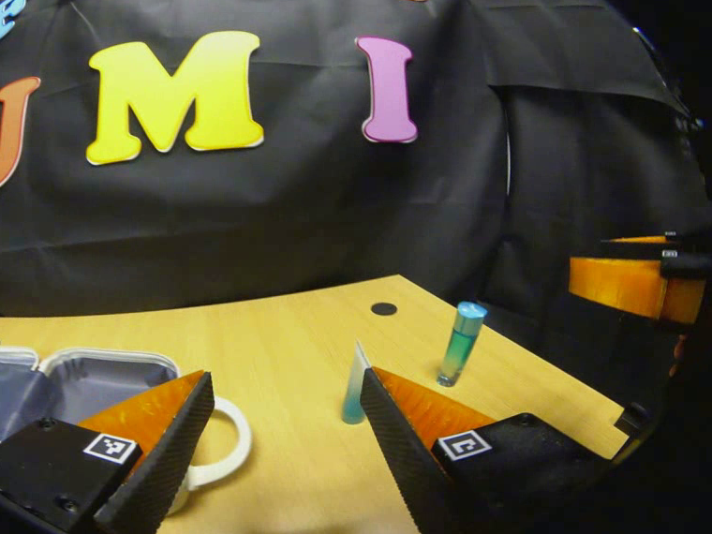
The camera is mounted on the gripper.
From the camera, how far is the blue cap at column 469, row 319, in millimeters? Digits only.
Answer: 335
What is the depth value of the wooden table at column 275, row 338, in millimeters? Digits only.
Answer: 473
From the camera, how far is the white handle at column 234, row 452, in millimeters? Digits only.
Answer: 231
quick check: the spot at pixel column 492, row 303 or the spot at pixel column 383, row 328 closer to cam?
Answer: spot at pixel column 383, row 328
So how far away from us is the spot at pixel column 261, row 393 in this picture, in millimeters? Digits only.
Answer: 351
Which is at less depth: the spot at pixel column 294, row 129 or the spot at pixel column 335, row 409?
Answer: spot at pixel column 335, row 409
